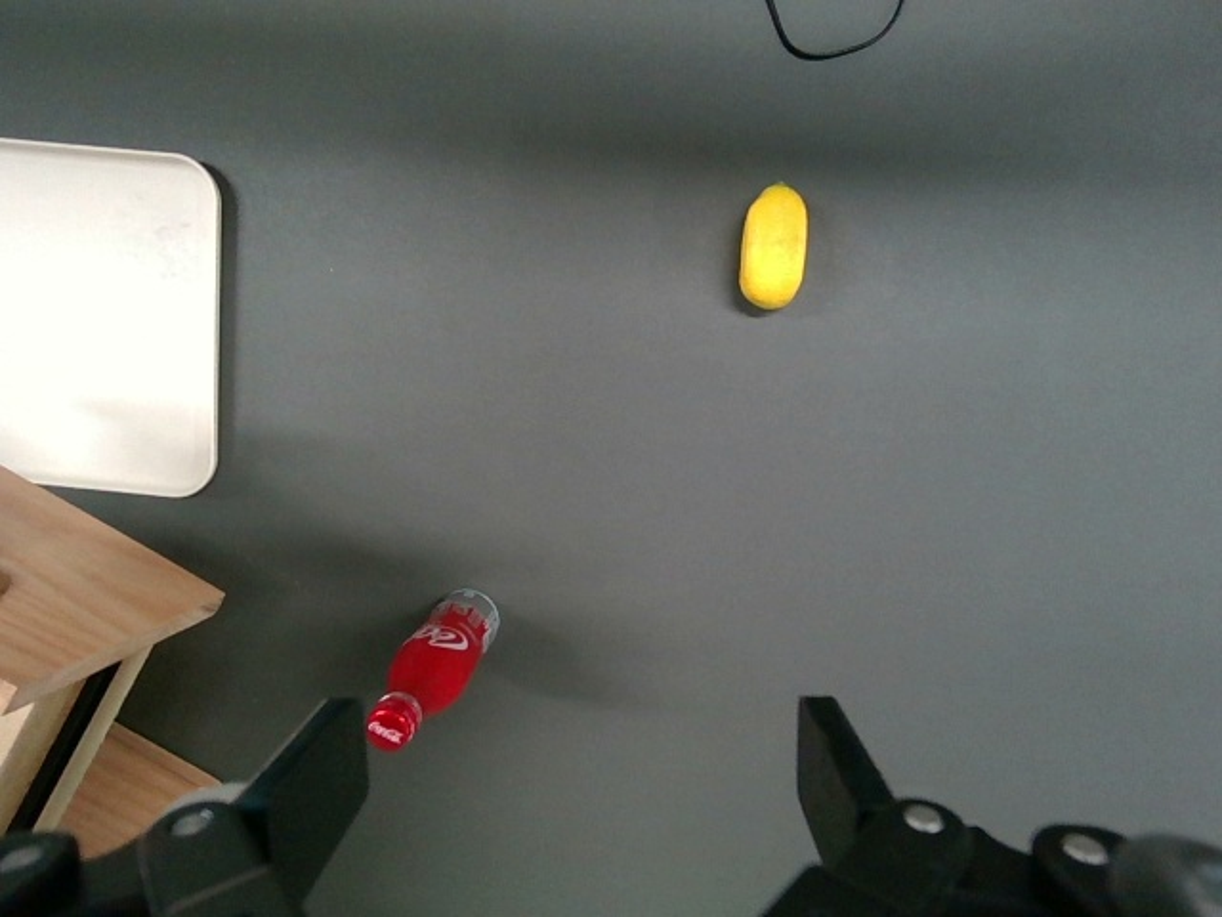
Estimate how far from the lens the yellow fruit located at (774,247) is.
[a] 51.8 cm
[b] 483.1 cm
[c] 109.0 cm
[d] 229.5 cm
a
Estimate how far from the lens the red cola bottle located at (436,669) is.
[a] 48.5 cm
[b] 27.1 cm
a
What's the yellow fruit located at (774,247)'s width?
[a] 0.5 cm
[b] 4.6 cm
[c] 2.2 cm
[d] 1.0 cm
b
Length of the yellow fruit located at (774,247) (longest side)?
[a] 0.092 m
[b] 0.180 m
a
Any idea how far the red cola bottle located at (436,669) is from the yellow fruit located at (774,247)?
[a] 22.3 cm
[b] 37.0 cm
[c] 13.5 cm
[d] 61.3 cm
b
